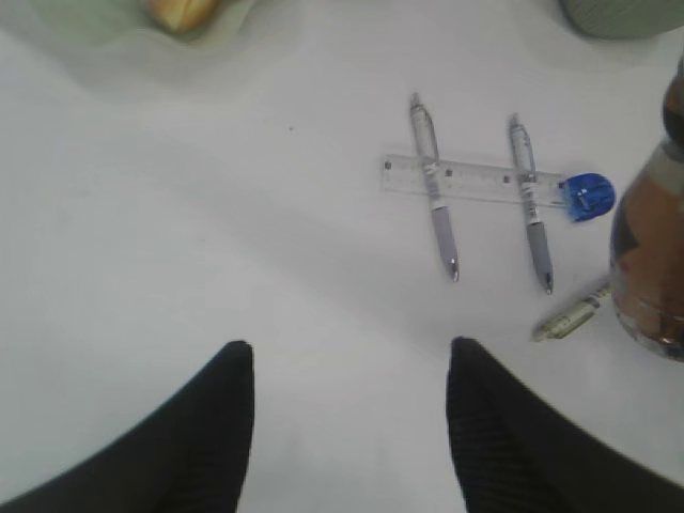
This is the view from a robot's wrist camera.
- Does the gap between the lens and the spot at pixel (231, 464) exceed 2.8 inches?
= Yes.
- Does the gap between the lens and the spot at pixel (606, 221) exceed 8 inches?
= Yes.
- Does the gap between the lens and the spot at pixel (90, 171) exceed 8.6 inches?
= Yes.
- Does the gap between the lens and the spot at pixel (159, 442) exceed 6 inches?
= No.
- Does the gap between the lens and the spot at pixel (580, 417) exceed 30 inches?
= No.
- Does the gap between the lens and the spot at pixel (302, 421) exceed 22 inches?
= No.
